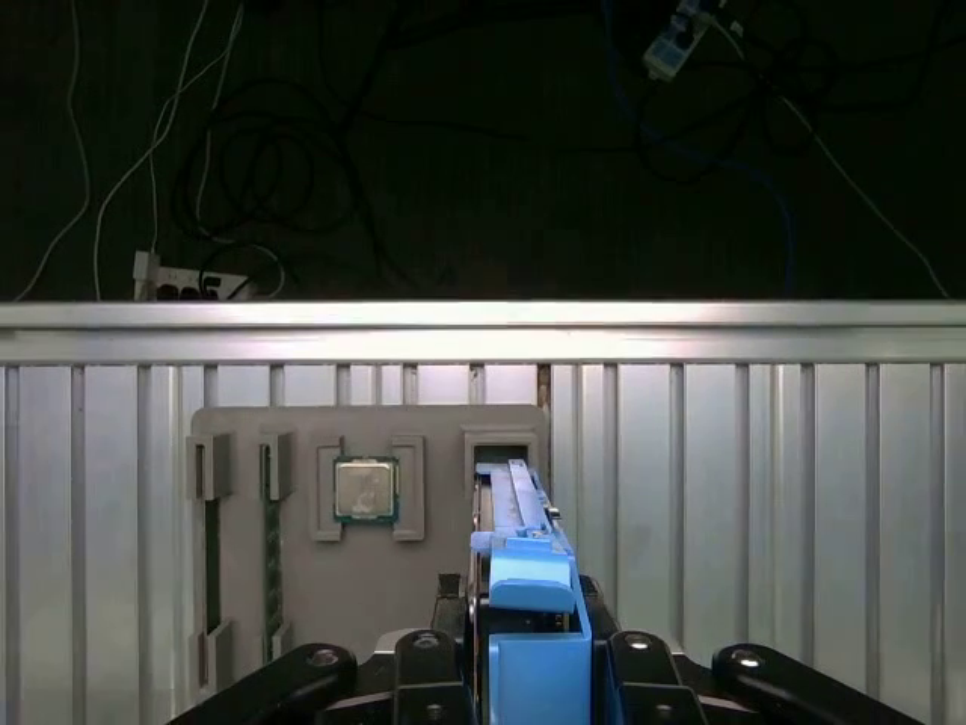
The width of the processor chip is 3.4 cm.
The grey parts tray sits 34.6 cm from the camera.
